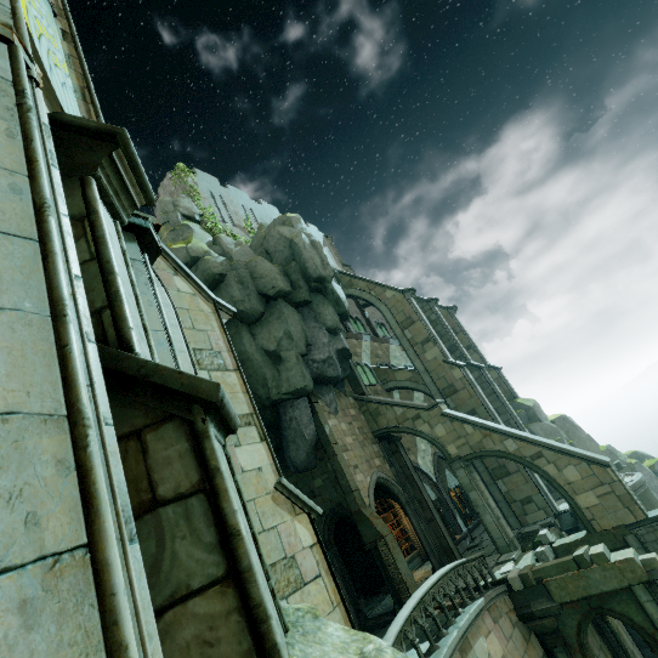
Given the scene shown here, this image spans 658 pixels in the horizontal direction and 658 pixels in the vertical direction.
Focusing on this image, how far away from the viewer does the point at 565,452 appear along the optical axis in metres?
17.3

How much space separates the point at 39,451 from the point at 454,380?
25178 mm

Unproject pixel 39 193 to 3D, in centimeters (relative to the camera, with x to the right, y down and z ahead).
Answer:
(-156, -73, 205)

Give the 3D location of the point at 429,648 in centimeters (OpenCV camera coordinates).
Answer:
(277, 892, 1071)

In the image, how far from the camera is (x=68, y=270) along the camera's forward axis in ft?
6.90

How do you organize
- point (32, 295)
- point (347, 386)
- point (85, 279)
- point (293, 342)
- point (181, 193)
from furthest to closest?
point (181, 193) → point (347, 386) → point (293, 342) → point (85, 279) → point (32, 295)

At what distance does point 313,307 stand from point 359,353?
687cm

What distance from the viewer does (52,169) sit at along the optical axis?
2532mm

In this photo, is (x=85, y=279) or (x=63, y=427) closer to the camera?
(x=63, y=427)

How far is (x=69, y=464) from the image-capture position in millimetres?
1408

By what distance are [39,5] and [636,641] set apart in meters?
29.0

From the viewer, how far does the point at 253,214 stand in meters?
33.3

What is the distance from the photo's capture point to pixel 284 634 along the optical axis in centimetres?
228

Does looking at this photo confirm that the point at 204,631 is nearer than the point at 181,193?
Yes

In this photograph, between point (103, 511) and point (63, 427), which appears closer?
point (103, 511)

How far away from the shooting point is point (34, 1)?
482 cm

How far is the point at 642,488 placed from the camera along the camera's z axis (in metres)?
20.5

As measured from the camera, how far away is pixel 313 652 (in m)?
2.15

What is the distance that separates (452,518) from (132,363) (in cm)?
2569

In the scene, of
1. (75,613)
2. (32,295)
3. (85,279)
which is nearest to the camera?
(75,613)

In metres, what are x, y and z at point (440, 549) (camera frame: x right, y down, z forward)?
(5.76, 11.53, 20.23)

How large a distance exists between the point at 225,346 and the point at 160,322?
715 cm

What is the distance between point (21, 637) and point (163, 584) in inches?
36.0
